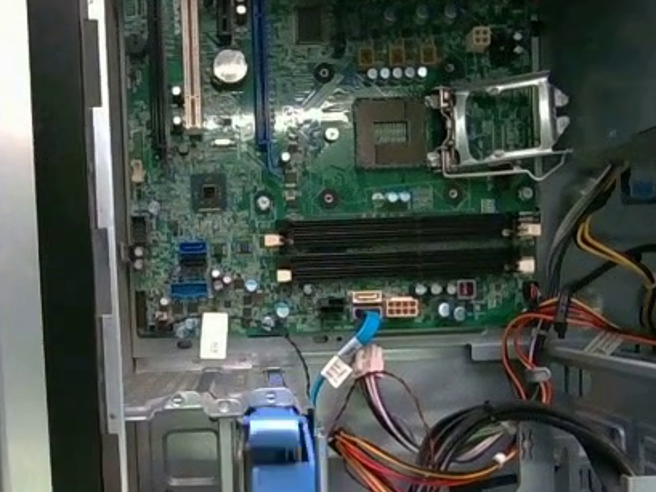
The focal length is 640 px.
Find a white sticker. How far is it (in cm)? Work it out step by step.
Location: (217, 321)
Endpoints: (214, 313), (214, 359)
Size in pixels = 359 - 313 = 46 px
Real size ≈ 2.4 cm
Distance = focal length · real size / size in pixels = 640 · 2.4 / 46 = 33.4 cm
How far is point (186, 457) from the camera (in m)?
0.40
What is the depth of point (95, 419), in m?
0.23
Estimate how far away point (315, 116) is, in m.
0.38
